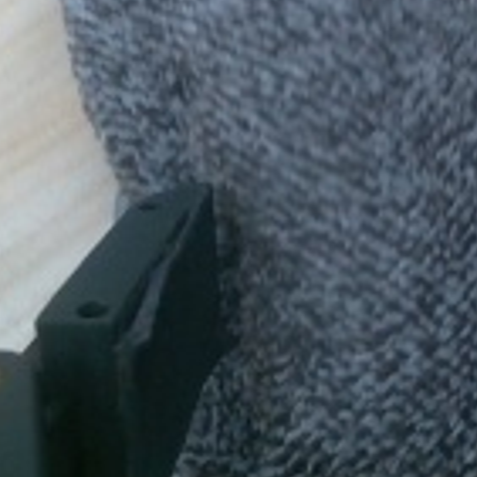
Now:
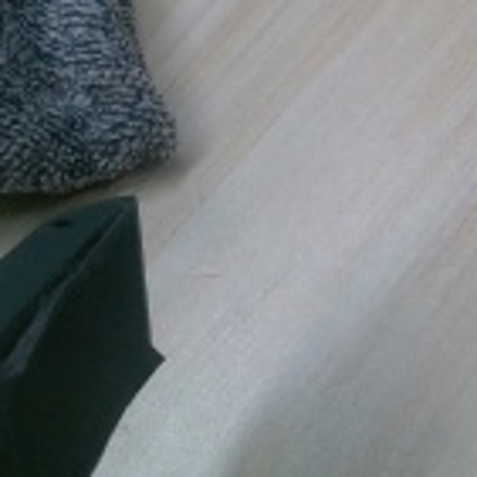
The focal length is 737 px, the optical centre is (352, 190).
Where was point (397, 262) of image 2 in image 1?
out of view
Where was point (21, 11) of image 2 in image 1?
out of view
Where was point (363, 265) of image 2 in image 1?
out of view
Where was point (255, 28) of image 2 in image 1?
out of view
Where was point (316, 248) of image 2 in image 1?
out of view
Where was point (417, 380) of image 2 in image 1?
out of view
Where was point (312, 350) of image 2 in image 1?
out of view
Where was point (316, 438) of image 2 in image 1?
out of view
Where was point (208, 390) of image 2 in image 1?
out of view
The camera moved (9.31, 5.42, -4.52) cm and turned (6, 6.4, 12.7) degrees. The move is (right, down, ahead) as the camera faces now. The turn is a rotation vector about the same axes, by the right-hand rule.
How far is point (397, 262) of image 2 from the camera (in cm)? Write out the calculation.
Same point in image 1: out of view, so can't triangulate
Estimated depth ≈ 16.0 cm
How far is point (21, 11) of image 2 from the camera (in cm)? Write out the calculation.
Same point in image 1: out of view, so can't triangulate
Estimated depth ≈ 16.1 cm
